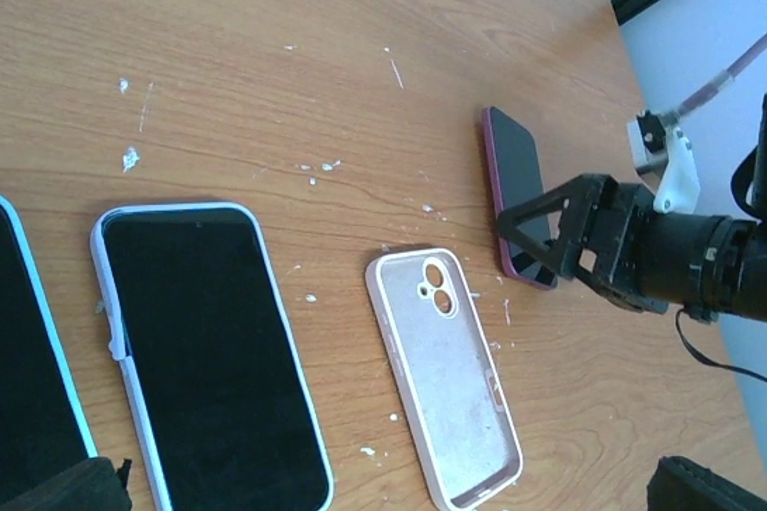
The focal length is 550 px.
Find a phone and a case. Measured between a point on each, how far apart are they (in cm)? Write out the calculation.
Phone: pixel (202, 344), depth ≈ 23.3 cm
Case: pixel (448, 383), depth ≈ 33.3 cm
Difference in the image plane ≈ 12.2 cm
Depth difference = 33.3 − 23.3 = 10.0 cm
Straight-line distance = √(difference in the image plane² + depth difference²) = √(12.2² + 10.0²) = 15.8 cm
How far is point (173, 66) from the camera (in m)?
0.277
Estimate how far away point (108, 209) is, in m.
0.235
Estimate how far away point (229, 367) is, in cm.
23.8
